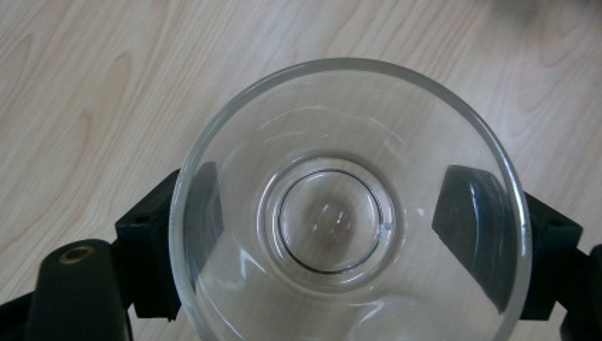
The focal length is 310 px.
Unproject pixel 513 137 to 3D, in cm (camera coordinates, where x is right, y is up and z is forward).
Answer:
(11.6, 1.8, 16.7)

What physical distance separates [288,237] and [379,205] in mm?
40

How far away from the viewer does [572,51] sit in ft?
0.56

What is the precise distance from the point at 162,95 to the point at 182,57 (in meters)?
0.03

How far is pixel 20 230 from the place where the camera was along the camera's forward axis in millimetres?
178

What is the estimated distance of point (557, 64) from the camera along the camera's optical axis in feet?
0.56

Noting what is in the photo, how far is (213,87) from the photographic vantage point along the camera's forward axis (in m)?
0.18

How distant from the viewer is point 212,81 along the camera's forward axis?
182 mm

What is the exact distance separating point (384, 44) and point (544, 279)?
0.15m

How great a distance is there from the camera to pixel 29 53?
19.2 cm

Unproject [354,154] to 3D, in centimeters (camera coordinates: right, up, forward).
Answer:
(2.2, 0.7, 12.9)

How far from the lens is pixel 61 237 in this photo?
0.18m

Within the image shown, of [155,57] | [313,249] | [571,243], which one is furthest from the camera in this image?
[155,57]

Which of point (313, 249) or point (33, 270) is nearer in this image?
point (313, 249)

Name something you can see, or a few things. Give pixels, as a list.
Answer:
- clear drinking glass (348, 213)

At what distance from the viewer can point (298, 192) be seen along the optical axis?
13.0 centimetres

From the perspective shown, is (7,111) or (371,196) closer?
(371,196)
